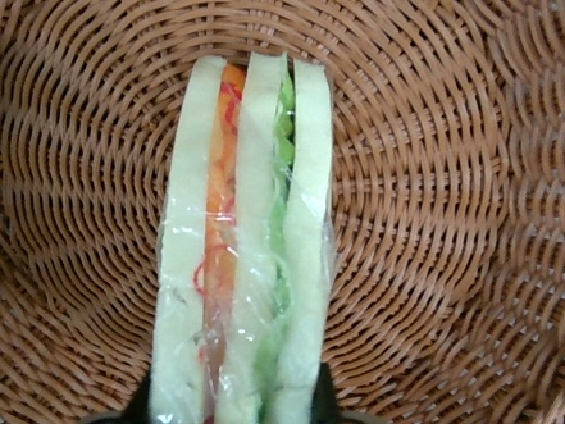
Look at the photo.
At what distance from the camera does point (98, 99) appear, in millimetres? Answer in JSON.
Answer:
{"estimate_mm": 204}
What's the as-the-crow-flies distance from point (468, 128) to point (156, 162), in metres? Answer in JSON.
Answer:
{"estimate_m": 0.126}
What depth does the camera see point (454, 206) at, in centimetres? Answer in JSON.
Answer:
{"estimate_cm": 19.8}
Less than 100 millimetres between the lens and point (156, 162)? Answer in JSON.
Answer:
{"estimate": false}
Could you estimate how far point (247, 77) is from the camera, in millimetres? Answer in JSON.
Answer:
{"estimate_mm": 161}
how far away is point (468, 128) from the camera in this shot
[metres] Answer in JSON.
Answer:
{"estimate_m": 0.190}
